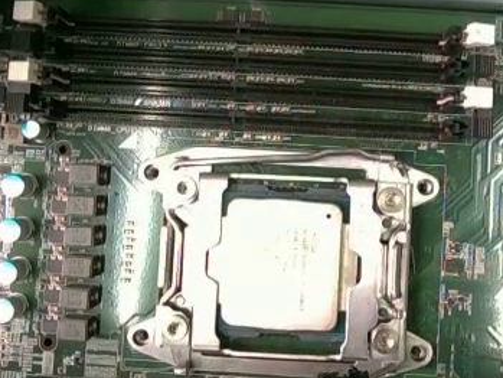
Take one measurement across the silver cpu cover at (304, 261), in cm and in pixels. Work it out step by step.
Real size ≈ 8.1 cm
Opposite edges: (163, 256), (407, 266)
Size in pixels = √((407 - 163)² + (266 - 256)²) = 244 px
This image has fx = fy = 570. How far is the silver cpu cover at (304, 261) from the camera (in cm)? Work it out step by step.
Depth = focal length × real size / size in pixels = 570 × 8.1 / 244 = 18.9 cm
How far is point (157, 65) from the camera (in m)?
0.198
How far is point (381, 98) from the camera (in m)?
0.196
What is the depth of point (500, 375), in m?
0.192
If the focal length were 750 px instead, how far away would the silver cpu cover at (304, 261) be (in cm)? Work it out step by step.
Depth = focal length × real size / size in pixels = 750 × 8.1 / 244 = 24.9 cm
